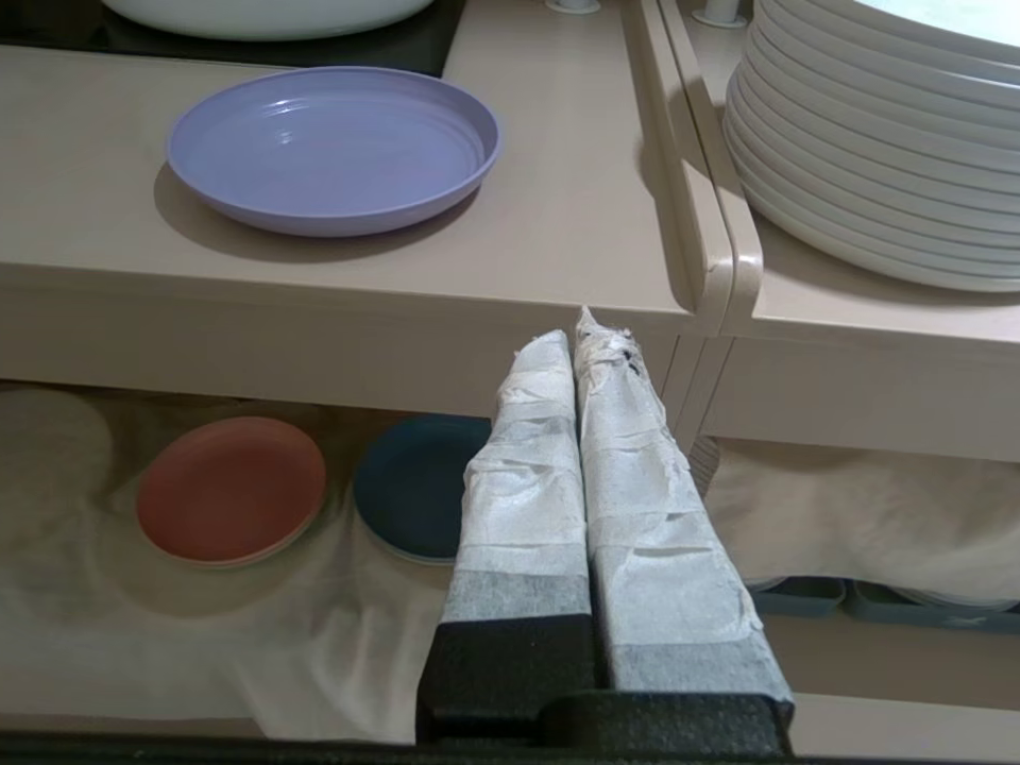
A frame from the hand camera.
Does the salmon-pink plate seen at (232, 490) measure less than 40 cm in width? Yes or no?

yes

The salmon-pink plate seen at (232, 490) doesn't move. Which direction in the frame, up or down, does the wrinkled white cloth seen at (333, 648) have to travel to reach it?

up

The dark blue plate seen at (417, 483) stays where it is. Does the salmon-pink plate seen at (232, 490) need to be moved left or right to reach it?

right

